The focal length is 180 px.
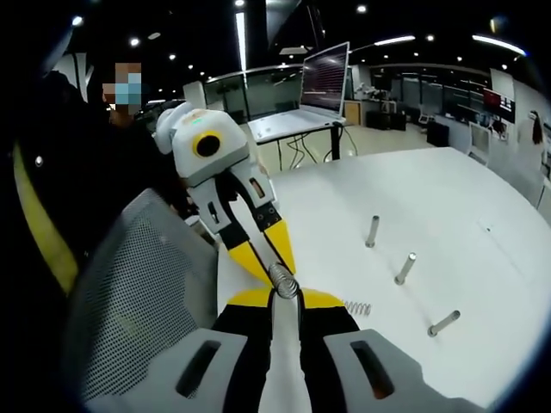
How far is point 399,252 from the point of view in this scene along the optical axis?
25.6cm

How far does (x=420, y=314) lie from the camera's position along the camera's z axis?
16.2cm

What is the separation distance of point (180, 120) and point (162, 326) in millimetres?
230

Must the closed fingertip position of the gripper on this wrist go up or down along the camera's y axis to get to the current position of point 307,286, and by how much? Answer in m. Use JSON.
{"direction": "down", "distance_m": 0.046}

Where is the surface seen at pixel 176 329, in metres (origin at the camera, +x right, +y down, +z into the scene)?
(-0.132, 0.149, 0.164)

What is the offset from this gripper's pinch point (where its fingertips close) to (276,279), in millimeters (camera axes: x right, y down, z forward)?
(-8, -9, 9)

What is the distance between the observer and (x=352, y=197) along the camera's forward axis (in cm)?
40.3

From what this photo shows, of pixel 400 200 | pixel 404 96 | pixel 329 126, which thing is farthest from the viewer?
pixel 404 96

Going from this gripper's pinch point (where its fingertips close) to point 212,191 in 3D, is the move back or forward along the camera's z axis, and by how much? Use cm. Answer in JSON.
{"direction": "forward", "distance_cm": 5.3}

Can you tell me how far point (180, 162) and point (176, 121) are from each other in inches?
1.77

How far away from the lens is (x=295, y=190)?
1.520 ft

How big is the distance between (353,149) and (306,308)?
3201mm

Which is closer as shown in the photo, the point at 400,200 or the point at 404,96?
the point at 400,200

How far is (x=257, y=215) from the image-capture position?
168mm

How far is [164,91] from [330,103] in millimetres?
6080

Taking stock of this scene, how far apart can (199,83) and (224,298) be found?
612.0 centimetres

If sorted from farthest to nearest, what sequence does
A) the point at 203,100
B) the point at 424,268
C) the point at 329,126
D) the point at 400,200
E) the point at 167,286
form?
the point at 203,100 > the point at 329,126 > the point at 400,200 > the point at 424,268 > the point at 167,286

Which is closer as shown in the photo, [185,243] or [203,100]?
[185,243]

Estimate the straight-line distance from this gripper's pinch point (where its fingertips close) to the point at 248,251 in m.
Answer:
0.051

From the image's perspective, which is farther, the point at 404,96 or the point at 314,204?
the point at 404,96

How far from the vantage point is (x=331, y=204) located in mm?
394

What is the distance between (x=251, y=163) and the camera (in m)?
0.190

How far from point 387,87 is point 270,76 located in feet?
11.032

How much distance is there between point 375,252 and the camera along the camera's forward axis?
10.54 inches

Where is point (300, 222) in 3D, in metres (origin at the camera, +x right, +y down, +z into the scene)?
(0.035, 0.023, 0.360)

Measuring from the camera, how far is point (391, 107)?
11.780 feet

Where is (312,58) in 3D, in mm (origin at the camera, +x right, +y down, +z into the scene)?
(117, -582, 509)
